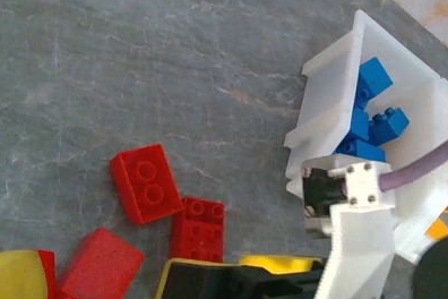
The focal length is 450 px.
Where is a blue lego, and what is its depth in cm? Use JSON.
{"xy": [388, 125], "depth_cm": 42.4}
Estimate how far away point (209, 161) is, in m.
0.349
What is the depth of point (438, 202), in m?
0.375
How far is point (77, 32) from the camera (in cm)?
32.8
